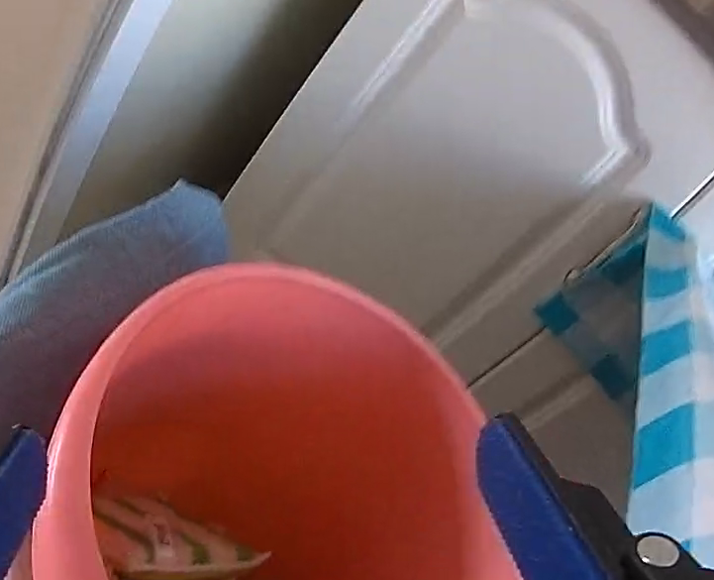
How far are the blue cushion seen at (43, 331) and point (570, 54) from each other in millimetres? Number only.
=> 543
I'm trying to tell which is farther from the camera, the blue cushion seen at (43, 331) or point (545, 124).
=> point (545, 124)
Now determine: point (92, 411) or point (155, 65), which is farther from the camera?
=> point (155, 65)
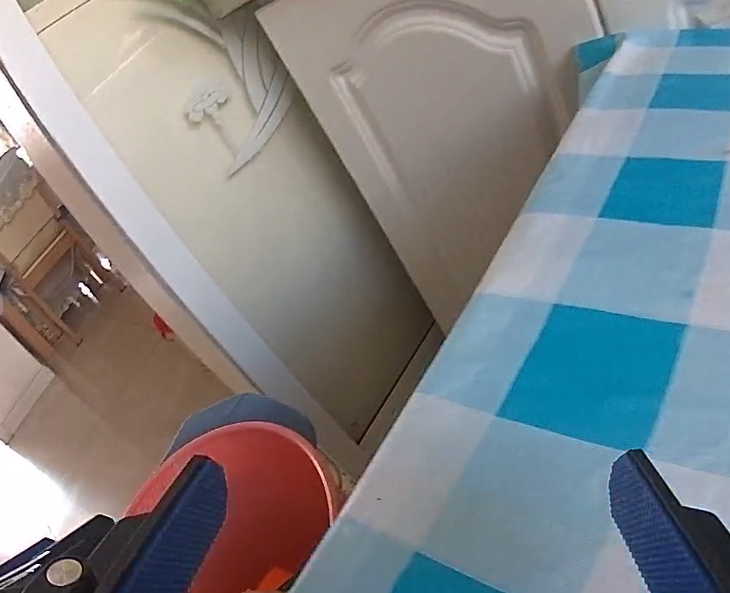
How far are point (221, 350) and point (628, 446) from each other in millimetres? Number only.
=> 617
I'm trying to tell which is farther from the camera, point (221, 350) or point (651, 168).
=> point (221, 350)
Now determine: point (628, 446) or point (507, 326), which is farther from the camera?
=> point (507, 326)
